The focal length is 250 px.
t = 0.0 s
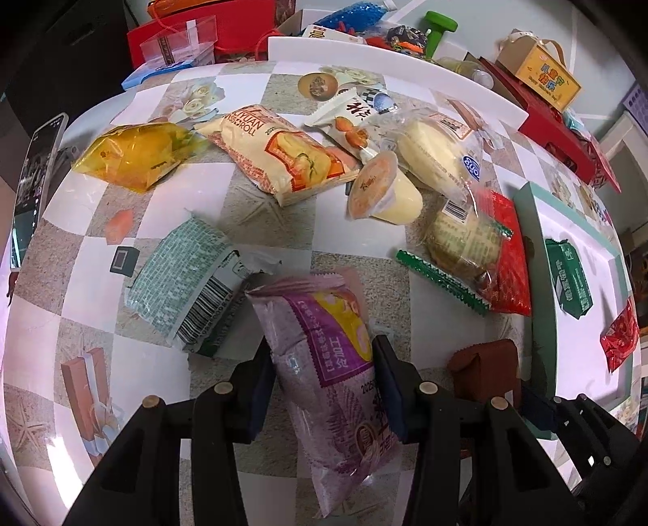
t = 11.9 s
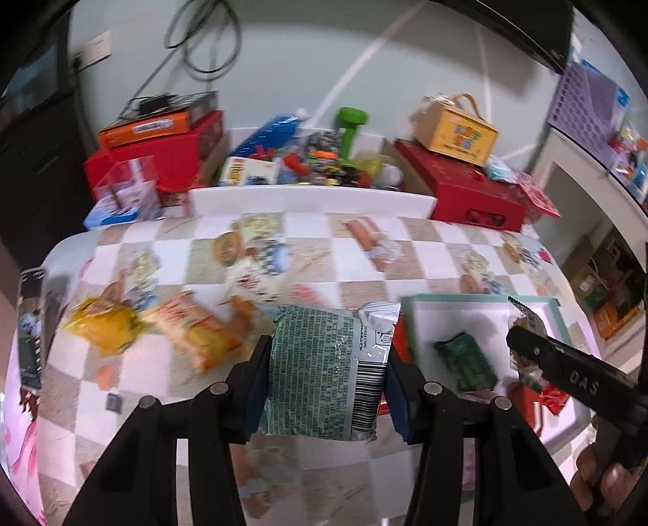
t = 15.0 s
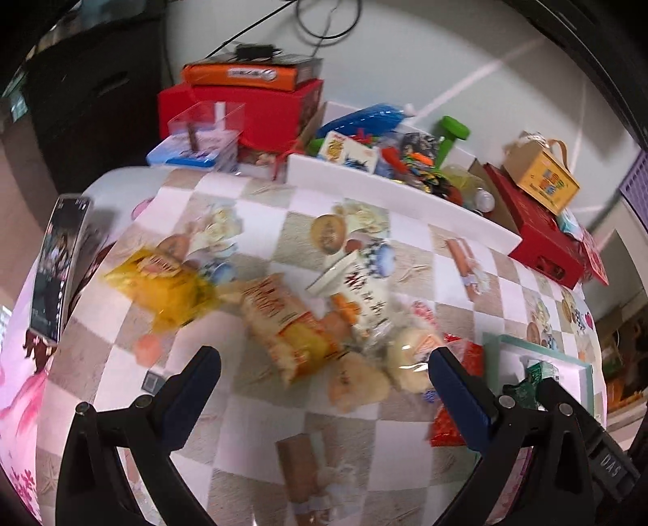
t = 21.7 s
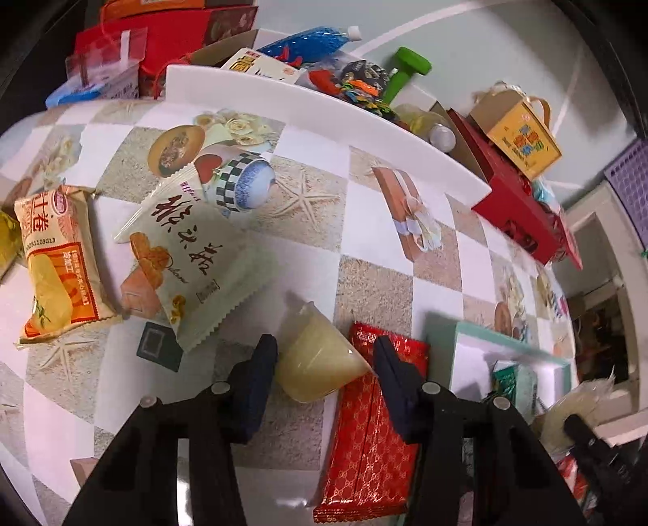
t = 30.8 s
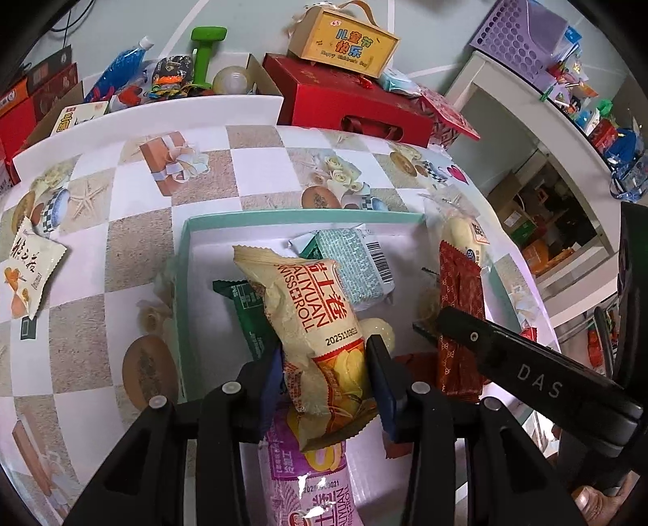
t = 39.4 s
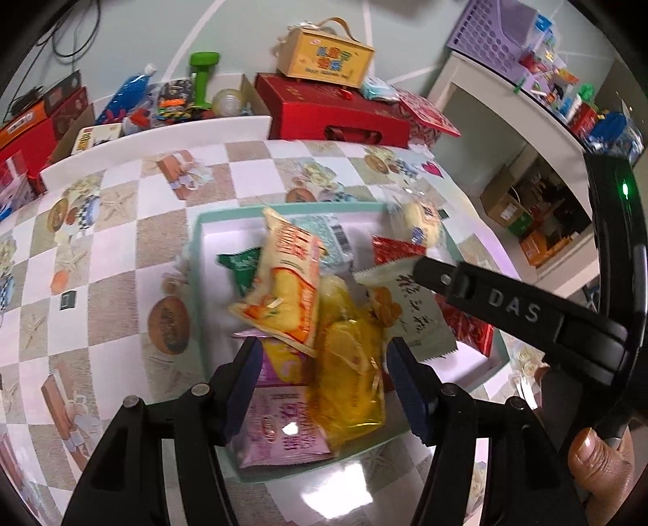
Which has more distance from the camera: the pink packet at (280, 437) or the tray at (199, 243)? The tray.
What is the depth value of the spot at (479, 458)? 183 mm.
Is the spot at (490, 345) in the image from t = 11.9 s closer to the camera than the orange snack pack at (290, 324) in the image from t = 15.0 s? Nope.
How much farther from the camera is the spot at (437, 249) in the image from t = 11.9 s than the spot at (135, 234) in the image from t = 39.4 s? 144 mm.
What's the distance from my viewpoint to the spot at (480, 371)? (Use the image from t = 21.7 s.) 171 mm.
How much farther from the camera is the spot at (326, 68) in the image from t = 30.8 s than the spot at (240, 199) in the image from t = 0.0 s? 243 mm.
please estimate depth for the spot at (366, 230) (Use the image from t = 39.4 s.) 295 mm.
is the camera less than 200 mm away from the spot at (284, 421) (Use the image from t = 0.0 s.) Yep.
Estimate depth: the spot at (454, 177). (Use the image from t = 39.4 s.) 1244 mm.
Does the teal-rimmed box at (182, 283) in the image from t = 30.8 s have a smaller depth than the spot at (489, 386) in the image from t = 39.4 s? Yep.
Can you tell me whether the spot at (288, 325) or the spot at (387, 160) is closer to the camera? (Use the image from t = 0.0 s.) The spot at (288, 325).
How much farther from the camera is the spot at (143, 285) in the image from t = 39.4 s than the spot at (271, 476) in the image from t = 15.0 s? 46 mm.
